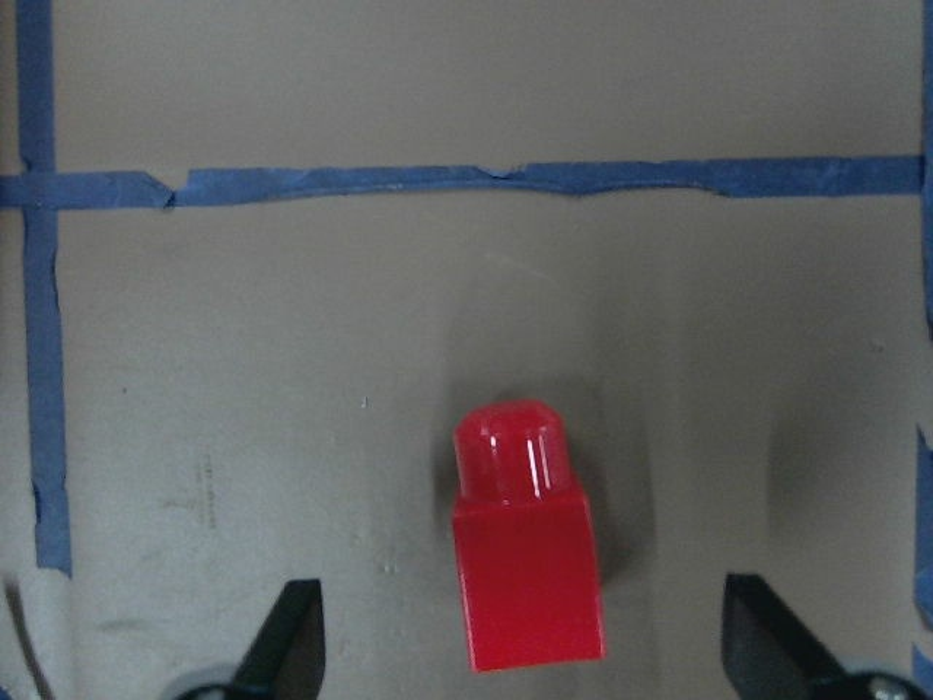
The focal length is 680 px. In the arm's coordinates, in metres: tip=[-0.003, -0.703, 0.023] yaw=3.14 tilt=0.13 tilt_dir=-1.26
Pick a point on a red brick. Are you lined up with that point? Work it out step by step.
Red brick: at (524, 562)
Going straight down, the gripper lands at: (519, 594)
Gap right in the image ≈ 0.001 m
Gap up in the image ≈ 0.011 m
Image right, in the arm's axes = (cos(yaw), sin(yaw)) = (cos(3.14), sin(3.14)) = (-1.000, 0.002)
Image up, in the arm's axes = (-sin(yaw), cos(yaw)) = (-0.002, -1.000)
Move = gap right × image right + gap up × image up = 0.001 × (-1.000, 0.002) + 0.011 × (-0.002, -1.000) = (-0.001, -0.011) m
New position = tip + move = (-0.003, -0.703) + (-0.001, -0.011) = (-0.004, -0.714) m
Length of the move = √((-0.001)² + (-0.011)²) = 0.011 m
Lined up (within 0.02 m)? 0.011 < 0.02, so yes
